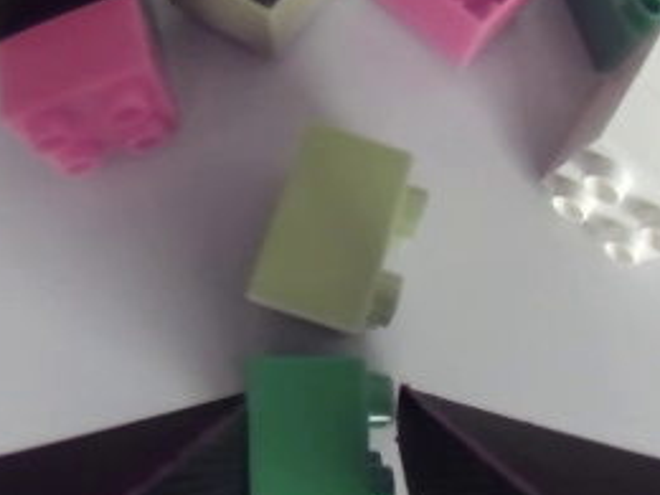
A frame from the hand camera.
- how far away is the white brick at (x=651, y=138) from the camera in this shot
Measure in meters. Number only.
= 0.10
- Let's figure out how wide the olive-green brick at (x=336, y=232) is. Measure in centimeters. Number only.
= 2
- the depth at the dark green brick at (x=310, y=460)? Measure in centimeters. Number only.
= 9
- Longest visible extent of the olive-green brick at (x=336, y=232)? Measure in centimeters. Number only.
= 3
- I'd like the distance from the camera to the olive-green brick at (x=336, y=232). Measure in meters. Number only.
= 0.09
